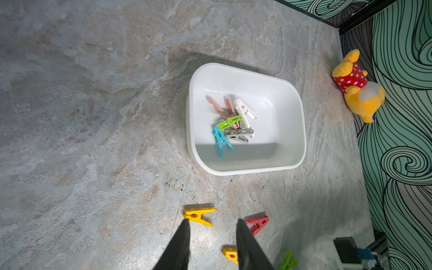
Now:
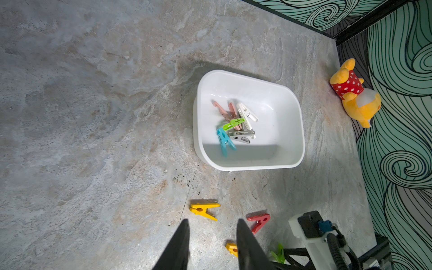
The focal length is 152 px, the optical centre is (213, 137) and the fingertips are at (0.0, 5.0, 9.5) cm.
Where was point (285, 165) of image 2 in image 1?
[285, 166]
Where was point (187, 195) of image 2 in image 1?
[180, 200]
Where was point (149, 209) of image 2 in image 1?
[139, 217]
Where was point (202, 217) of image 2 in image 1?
[196, 223]
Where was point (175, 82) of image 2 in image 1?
[166, 76]
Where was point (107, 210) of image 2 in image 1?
[91, 221]
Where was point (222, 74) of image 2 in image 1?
[218, 67]
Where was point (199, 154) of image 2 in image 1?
[192, 156]
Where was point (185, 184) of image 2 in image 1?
[178, 189]
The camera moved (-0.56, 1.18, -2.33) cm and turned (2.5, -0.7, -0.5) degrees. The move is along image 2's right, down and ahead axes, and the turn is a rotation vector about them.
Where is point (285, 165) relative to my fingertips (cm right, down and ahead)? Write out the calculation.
In image 1: (285, 166)
Lens distortion: small
Corrected for the turn = (285, 166) rotated by (-2.5, 0.7, 0.5) degrees = (288, 174)
Disparity in y = 174 − 165 = 9 px, too small to triangulate
Estimated depth ≈ 29.5 cm
Right of the camera ≈ 14.1 cm
Down from the camera ≈ 5.1 cm
From the fingertips = (right, down, depth) − fingertips = (14.1, 5.1, 29.5) − (0.0, 5.0, 9.5) = (14.1, 0.1, 20.0) cm
If I closed now, would that point be between the fingertips? no
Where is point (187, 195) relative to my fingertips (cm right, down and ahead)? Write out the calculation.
In image 1: (180, 200)
Lens distortion: small
Corrected for the turn = (180, 200) rotated by (-2.5, 0.7, 0.5) degrees = (181, 207)
Disparity in y = 207 − 195 = 12 px
Pixels from centre = 207 − 137 = 70 px
Depth = (focal length × move down − pixels from centre × move ahead) ÷ disparity = (152 × 1.18 − 70 × (-2.33)) ÷ 12 = (179.36 − (-163.1)) ÷ 12 = 342.46 ÷ 12 = 28.5 cm
Right of the camera ≈ -4.9 cm
Down from the camera ≈ 10.2 cm
From the fingertips = (right, down, depth) − fingertips = (-4.9, 10.2, 28.5) − (0.0, 5.0, 9.5) = (-4.9, 5.2, 19.0) cm
If I closed now, would that point be between the fingertips? no
